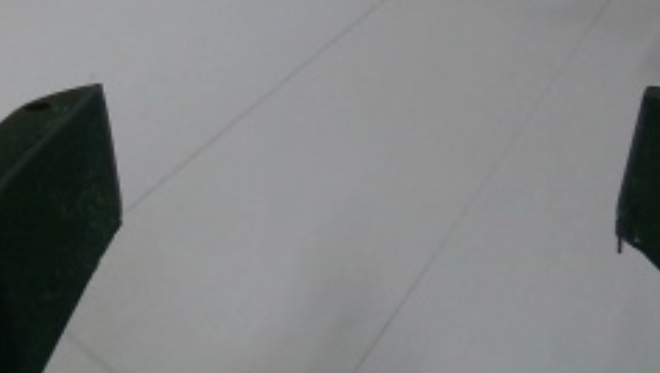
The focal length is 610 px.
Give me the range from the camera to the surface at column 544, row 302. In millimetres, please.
I'd estimate 194 millimetres.

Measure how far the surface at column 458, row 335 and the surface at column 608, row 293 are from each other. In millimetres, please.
~56 millimetres

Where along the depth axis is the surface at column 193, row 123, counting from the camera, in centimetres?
The camera is 23.0 centimetres from the surface at column 193, row 123.

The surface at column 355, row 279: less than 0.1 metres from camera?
No

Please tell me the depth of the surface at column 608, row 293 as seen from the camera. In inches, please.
I'd estimate 7.8 inches.

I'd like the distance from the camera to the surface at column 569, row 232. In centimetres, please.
21.4 centimetres or so.

